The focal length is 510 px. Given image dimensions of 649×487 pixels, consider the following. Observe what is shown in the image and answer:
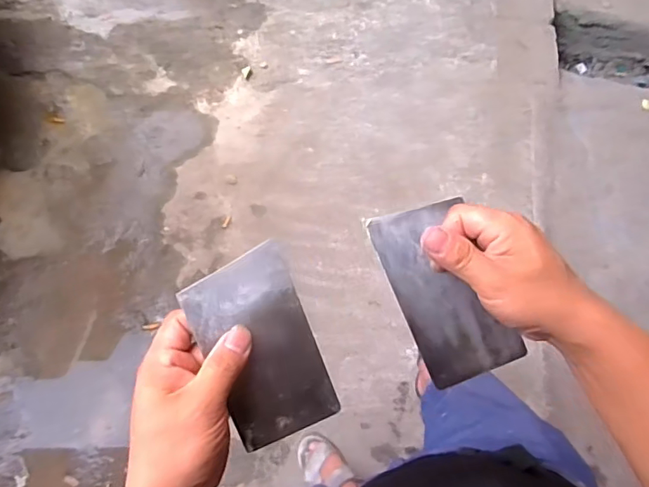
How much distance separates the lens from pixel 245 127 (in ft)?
5.595

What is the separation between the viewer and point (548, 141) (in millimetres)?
1547

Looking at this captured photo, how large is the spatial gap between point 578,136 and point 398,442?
1.076 m

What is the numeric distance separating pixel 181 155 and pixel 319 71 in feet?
1.747

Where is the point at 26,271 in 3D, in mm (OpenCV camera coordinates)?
(-910, 85, 1566)

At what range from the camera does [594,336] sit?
1.059ft

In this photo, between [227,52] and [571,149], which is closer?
[571,149]

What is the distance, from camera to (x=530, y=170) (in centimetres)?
148.6

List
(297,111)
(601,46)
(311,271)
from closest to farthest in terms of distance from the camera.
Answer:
(311,271), (297,111), (601,46)

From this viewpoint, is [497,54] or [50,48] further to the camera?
[50,48]

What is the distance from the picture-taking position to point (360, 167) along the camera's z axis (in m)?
1.538

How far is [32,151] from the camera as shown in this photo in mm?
1678

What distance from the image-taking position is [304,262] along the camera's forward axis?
1.458 m

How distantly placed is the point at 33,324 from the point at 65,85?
80.9cm

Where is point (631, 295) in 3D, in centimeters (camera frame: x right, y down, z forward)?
(85.2, 14.5, 139.6)

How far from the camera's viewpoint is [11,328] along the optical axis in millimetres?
1529

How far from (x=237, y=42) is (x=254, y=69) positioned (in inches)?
5.01

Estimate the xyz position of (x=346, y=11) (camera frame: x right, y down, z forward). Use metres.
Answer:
(0.077, -0.807, 1.777)

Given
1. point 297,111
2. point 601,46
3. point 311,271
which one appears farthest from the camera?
point 601,46

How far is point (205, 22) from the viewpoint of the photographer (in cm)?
180.9

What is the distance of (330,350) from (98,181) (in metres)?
0.921

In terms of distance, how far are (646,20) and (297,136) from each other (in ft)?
4.110

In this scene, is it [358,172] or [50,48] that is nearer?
[358,172]
